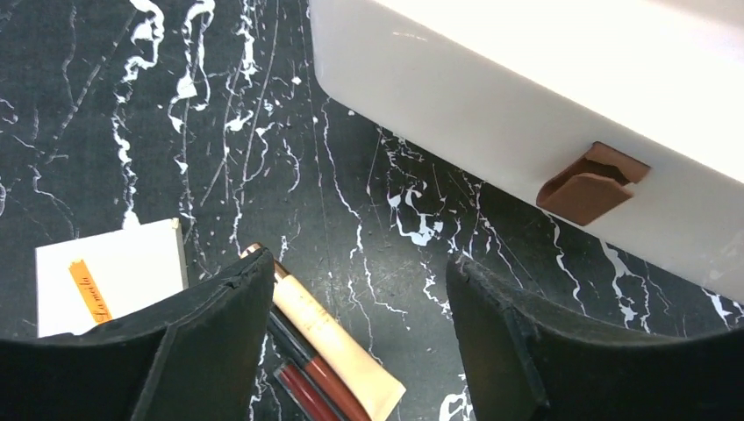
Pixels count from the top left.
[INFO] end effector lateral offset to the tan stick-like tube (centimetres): 0.7 right
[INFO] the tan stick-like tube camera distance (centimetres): 21.6
